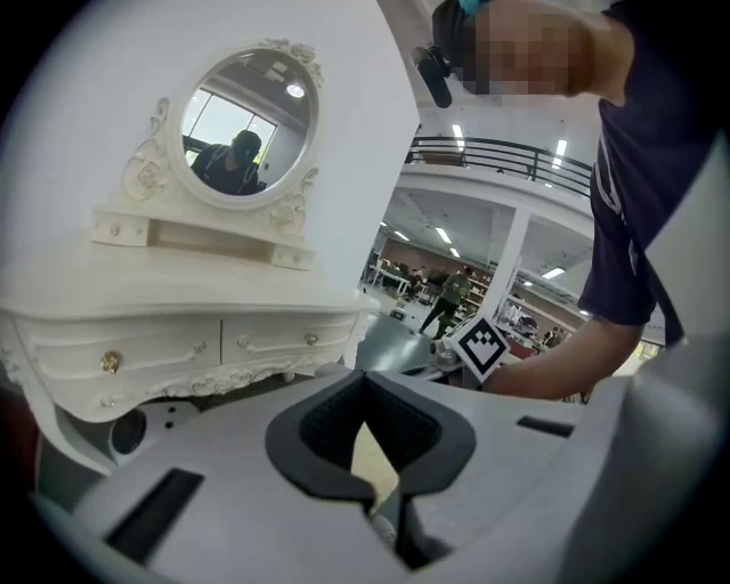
[INFO] the spot at pixel x=402, y=351 farther than the spot at pixel x=295, y=238 by: 1.30 m
[INFO] distance from the spot at pixel x=467, y=168 to the spot at pixel x=366, y=227: 2.49 m
[INFO] the spot at pixel x=467, y=168 vs the spot at pixel x=429, y=216 nearer: the spot at pixel x=467, y=168
[INFO] the spot at pixel x=524, y=316/the spot at pixel x=504, y=217 farther from lens: the spot at pixel x=504, y=217
[INFO] the spot at pixel x=295, y=238 to the spot at pixel x=524, y=316 dist: 2.84 m
